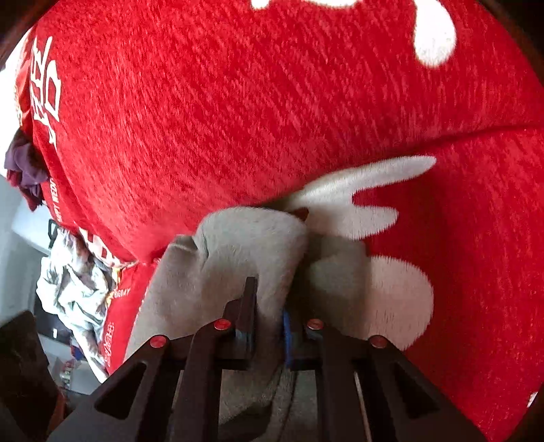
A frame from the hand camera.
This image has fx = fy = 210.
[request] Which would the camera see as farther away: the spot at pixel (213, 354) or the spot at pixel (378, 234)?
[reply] spot at pixel (378, 234)
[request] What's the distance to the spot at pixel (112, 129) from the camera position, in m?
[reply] 0.122
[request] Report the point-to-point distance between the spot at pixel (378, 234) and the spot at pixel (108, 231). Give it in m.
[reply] 0.493
